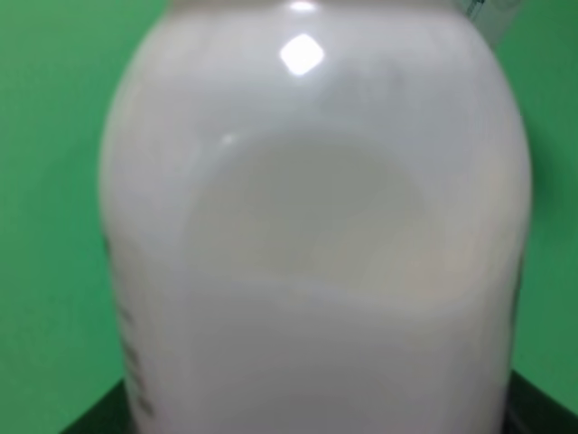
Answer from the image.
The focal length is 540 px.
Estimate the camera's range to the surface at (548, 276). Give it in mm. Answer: 311
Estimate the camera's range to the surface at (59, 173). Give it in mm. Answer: 299
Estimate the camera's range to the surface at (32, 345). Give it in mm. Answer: 266
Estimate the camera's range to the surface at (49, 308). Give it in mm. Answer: 273
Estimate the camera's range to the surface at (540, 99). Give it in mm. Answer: 359
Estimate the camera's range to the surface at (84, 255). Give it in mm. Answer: 283
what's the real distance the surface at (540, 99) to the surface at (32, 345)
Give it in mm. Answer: 334
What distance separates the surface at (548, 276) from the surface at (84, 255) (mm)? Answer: 255
